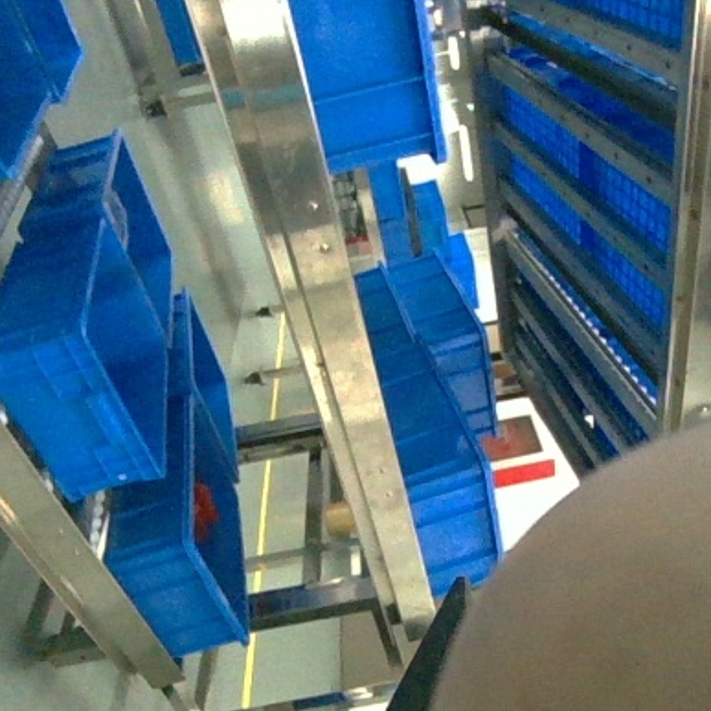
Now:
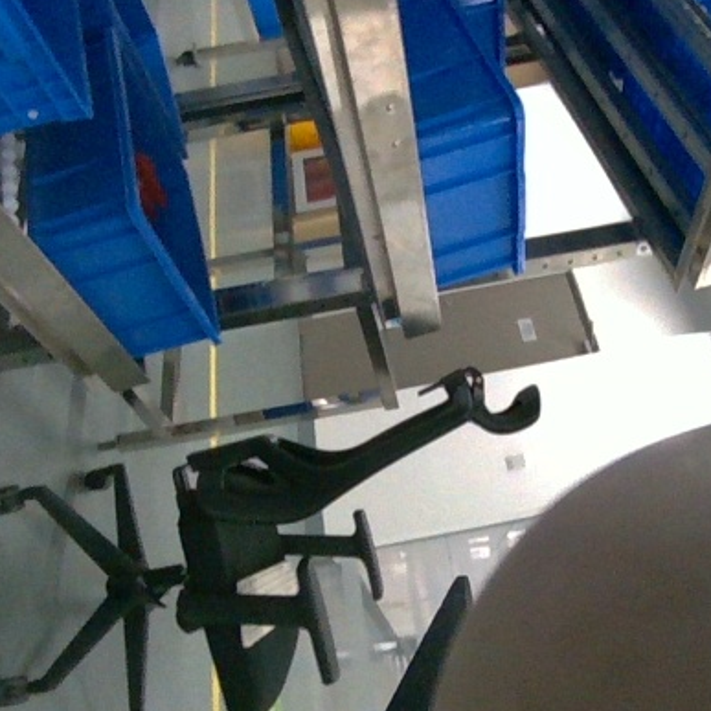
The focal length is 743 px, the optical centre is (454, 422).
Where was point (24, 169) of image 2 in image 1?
[110, 507]
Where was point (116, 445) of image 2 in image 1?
out of view
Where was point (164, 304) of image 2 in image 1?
[204, 612]
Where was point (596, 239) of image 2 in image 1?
hidden
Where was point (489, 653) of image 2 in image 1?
on the gripper
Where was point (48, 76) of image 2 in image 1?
[137, 451]
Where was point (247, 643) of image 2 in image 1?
out of view
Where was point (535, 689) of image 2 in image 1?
on the gripper
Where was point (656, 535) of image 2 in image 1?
on the gripper
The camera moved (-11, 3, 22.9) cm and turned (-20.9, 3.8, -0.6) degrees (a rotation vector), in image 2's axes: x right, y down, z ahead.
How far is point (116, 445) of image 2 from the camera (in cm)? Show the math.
In image 1: out of view, so can't triangulate
Estimated depth ≈ 195.0 cm
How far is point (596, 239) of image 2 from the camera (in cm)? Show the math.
In image 1: hidden, so can't triangulate
Estimated depth ≈ 138.6 cm
